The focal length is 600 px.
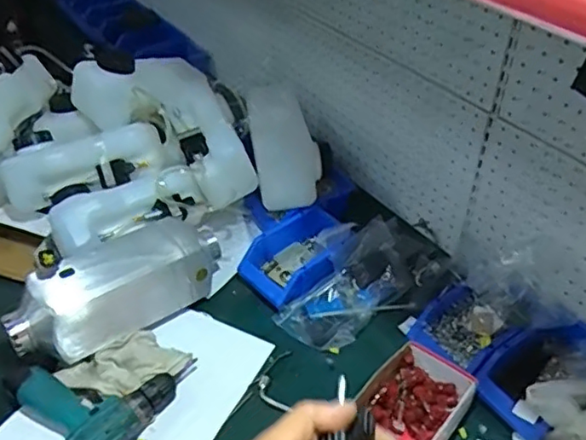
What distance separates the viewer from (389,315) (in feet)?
3.229

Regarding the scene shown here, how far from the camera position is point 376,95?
110.6cm

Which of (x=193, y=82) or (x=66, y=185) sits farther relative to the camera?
(x=193, y=82)

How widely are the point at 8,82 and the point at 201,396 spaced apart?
680mm

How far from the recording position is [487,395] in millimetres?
828

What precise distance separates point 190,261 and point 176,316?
3.99 inches

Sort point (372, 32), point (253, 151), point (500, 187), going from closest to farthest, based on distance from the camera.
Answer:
point (500, 187) → point (372, 32) → point (253, 151)

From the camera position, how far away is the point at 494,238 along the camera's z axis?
959 mm

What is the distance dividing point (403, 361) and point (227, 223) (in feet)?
1.450

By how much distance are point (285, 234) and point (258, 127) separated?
0.211 m

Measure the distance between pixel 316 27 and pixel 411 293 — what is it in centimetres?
55.0

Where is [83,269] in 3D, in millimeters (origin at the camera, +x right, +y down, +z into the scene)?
(-306, 73, 873)

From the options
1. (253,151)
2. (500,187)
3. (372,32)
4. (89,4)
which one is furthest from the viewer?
(89,4)

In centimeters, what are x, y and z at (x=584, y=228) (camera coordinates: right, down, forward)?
(39.5, 1.1, 80.7)

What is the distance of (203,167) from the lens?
103.0 cm

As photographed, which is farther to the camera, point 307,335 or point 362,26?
point 362,26

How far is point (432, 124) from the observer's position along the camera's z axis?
0.997 meters

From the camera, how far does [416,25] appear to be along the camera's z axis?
0.912 m

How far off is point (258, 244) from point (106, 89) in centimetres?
39.7

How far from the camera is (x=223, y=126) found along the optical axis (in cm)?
104.7

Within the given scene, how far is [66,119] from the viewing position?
1.162 meters

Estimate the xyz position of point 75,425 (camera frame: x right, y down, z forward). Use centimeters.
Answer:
(-29.3, 27.7, 80.3)
